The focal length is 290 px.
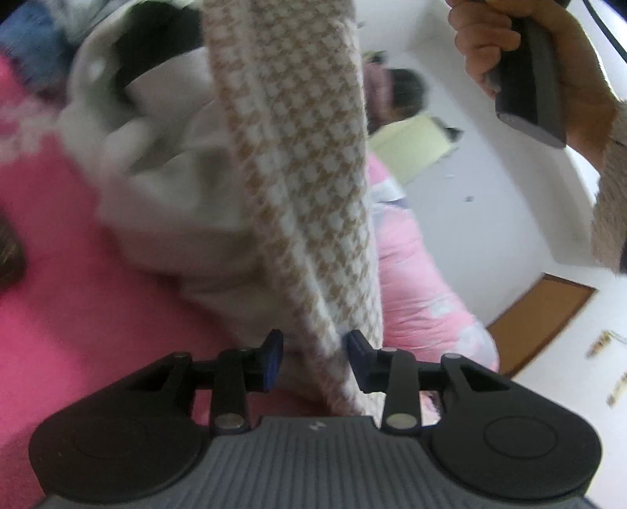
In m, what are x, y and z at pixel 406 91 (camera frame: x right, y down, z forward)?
(0.323, -0.625, 0.902)

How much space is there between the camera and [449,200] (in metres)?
2.74

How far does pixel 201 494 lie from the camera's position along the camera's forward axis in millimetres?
37

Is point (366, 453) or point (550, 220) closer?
point (366, 453)

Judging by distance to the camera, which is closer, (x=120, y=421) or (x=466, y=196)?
(x=120, y=421)

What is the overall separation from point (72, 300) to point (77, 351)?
0.03 metres

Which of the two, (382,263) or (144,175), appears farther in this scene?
(382,263)

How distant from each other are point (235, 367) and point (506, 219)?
3.39 metres

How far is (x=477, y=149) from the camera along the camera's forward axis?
8.478 ft

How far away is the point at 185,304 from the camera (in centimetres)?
18.1

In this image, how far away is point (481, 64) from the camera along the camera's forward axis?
0.458ft

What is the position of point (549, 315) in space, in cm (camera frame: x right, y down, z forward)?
(226.5, 49.6, 219.9)

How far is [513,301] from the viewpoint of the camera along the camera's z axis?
2913mm

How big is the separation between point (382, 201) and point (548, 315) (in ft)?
8.94

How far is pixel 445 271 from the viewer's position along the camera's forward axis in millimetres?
2874

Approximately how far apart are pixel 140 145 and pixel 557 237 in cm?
394.9

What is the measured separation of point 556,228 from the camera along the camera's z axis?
2673 mm
